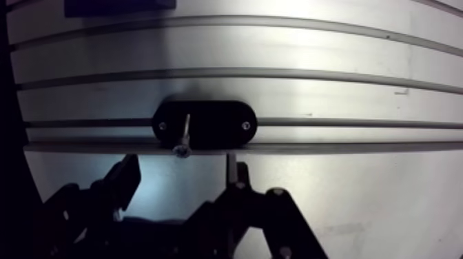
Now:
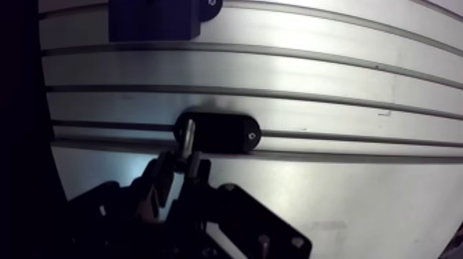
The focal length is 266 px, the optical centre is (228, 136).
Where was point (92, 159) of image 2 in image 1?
[67, 163]
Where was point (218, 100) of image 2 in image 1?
[202, 84]
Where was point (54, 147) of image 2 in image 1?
[27, 152]
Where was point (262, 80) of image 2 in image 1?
[255, 56]
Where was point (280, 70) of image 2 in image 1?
[275, 43]
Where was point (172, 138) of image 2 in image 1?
[152, 135]
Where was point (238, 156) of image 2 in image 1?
[231, 152]
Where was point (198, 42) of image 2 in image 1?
[176, 16]
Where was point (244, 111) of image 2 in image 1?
[235, 96]
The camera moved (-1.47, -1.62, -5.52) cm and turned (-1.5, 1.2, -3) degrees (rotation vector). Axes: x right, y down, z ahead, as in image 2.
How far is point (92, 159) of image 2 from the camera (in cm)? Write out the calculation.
Match in image 1: (67, 163)
Lens distortion: too large to triangulate
Depth: about 32.4 cm
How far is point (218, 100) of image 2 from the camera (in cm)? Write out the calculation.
Match in image 1: (202, 84)
Lens distortion: small
Without the rotation = (202, 84) rotated by (1.5, -1.2, 3) degrees = (199, 75)
Parallax in y = 75 - 100 = -25 px
Pixels from centre = 75 - 136 = -61 px
Depth = (focal length * move down - pixels from centre * move ahead) / parallax = (266 * (-1.62) - (-61) * (-5.52)) / (-25) = (-430.92 - 336.72) / (-25) = -767.64 / (-25) = 30.7 cm
